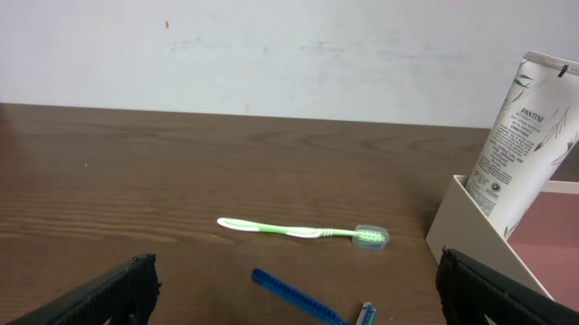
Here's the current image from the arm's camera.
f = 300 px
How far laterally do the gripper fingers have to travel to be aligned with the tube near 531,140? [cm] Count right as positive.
17.6
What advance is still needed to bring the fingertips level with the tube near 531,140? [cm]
12.9
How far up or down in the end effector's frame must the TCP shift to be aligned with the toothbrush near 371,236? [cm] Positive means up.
-13.7
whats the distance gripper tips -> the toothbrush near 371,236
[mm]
240
